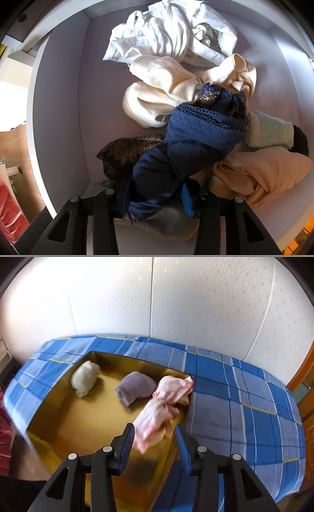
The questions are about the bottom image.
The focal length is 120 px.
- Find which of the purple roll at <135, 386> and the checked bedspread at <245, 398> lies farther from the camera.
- The checked bedspread.
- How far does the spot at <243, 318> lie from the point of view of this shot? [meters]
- 0.237 m.
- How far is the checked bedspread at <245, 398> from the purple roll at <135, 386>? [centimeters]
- 28.9 cm.
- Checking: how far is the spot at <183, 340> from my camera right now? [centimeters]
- 36.6 cm.
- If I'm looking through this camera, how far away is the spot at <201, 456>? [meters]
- 0.070 m.
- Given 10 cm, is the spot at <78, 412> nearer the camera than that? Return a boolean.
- False
